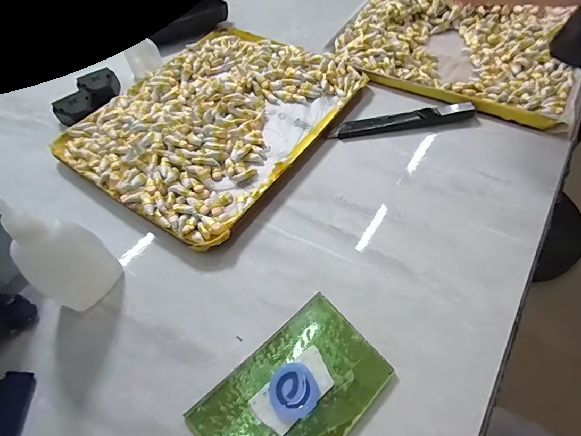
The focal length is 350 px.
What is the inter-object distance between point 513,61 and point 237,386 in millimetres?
382

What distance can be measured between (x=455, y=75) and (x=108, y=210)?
0.35m

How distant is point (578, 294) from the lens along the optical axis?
0.92 meters

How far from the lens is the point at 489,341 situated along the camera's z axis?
208 mm

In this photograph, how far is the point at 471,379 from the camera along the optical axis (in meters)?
0.20

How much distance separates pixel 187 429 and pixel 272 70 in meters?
0.31

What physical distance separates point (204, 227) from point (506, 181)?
24.0cm

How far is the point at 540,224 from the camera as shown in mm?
248

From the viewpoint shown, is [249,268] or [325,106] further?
[325,106]

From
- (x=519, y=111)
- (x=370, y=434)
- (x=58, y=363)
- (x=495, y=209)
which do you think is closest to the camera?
(x=370, y=434)

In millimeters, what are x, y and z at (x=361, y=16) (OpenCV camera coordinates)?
(81, -231, 398)

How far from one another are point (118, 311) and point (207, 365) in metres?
0.07

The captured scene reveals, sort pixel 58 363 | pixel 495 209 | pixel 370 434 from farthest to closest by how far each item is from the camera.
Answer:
pixel 495 209
pixel 58 363
pixel 370 434

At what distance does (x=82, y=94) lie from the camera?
344 millimetres

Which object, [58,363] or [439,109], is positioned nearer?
[58,363]

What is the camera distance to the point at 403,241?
25.3 centimetres

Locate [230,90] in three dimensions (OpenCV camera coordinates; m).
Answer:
(-0.058, -0.123, 0.334)

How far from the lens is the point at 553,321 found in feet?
3.04

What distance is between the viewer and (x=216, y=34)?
1.334 feet

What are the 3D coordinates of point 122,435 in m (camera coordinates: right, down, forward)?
(-0.093, 0.120, 0.191)

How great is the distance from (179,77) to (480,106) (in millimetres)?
297

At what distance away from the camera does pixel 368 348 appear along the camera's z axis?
0.681ft

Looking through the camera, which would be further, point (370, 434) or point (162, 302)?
point (162, 302)
